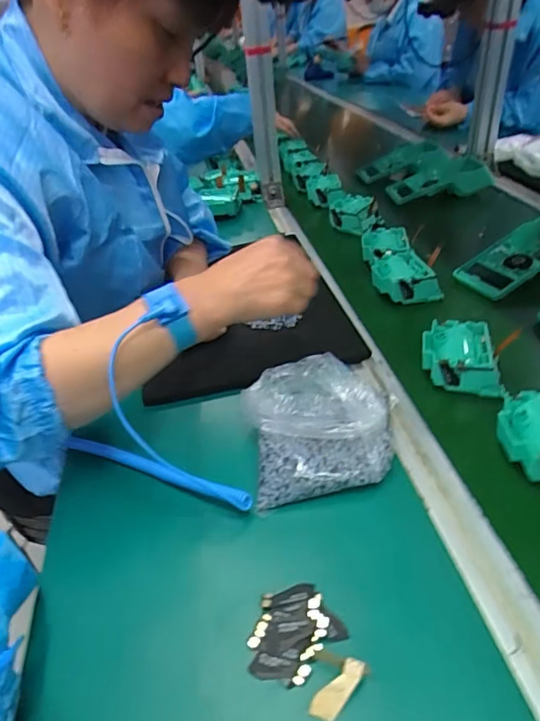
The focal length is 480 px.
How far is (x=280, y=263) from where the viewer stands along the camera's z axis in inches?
16.81

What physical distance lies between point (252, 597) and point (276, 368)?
21.7 centimetres

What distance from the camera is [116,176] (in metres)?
0.535

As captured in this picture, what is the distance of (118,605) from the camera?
350 millimetres

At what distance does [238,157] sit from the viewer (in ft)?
4.279

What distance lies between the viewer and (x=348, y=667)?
285 mm

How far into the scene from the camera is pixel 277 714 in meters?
0.282

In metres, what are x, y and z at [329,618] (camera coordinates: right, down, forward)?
(0.039, 0.169, 0.317)

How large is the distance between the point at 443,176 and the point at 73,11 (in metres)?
0.751

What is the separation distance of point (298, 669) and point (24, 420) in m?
0.247

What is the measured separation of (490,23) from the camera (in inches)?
38.61

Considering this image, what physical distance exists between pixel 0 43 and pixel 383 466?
50.7 cm

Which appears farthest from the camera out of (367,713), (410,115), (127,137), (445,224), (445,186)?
(410,115)

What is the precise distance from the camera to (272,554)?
1.175ft

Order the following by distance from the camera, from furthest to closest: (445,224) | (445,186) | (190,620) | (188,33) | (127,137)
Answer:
(445,224) > (445,186) > (127,137) > (188,33) > (190,620)

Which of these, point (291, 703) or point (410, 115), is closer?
point (291, 703)

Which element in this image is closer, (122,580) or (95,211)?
(122,580)

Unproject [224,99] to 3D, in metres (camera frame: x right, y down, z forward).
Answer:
(-0.106, -0.606, 1.126)

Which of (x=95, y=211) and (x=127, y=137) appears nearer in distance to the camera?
(x=95, y=211)

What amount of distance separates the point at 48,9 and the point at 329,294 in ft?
1.324

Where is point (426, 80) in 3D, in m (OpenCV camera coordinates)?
(0.803, -1.433, 2.480)

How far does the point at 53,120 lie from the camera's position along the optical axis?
0.452m

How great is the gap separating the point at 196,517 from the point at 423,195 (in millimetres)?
810
